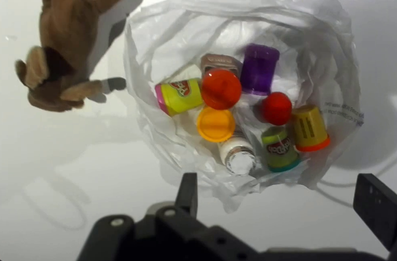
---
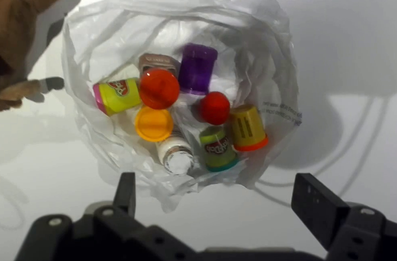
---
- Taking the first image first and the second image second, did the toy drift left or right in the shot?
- left
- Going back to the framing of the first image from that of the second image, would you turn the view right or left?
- left
